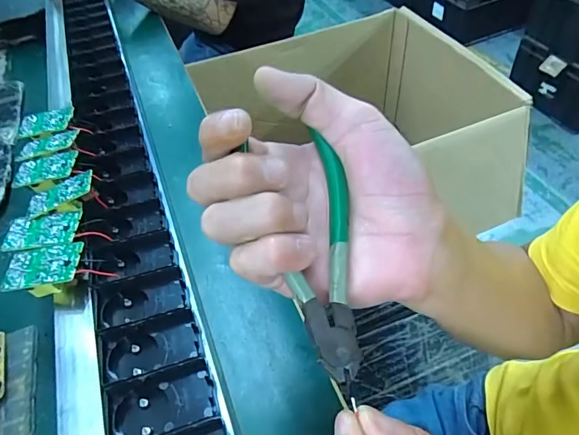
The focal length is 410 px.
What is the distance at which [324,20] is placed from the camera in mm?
2567

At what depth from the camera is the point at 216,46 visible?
1.042 m

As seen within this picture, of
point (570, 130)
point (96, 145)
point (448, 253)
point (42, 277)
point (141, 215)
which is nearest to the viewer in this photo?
point (448, 253)

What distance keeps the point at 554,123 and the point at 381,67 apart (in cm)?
112.1

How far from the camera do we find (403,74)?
39.25 inches

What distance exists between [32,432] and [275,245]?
0.292m

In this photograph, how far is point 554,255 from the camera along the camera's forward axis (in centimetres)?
31.2

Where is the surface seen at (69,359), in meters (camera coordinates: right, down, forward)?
(-0.164, 0.106, 0.306)

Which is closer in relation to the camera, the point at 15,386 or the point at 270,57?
the point at 15,386

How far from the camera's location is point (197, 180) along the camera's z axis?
200 millimetres

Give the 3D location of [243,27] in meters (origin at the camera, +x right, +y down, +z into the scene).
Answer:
(-0.108, -0.445, 0.962)

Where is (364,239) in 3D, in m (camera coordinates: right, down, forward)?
(0.038, 0.011, 0.207)

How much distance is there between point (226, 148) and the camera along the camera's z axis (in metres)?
0.198

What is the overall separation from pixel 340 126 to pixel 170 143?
41.7 cm

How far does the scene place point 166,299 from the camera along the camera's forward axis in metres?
0.333

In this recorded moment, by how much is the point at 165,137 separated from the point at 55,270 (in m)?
0.300

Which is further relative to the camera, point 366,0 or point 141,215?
point 366,0

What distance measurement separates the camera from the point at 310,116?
0.217m

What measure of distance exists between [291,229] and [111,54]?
54.2 centimetres

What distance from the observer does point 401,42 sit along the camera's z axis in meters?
0.920

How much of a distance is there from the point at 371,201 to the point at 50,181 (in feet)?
1.126

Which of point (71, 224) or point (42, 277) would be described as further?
point (71, 224)

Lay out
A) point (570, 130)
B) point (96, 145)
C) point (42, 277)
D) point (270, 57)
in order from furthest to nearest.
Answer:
point (570, 130)
point (270, 57)
point (96, 145)
point (42, 277)
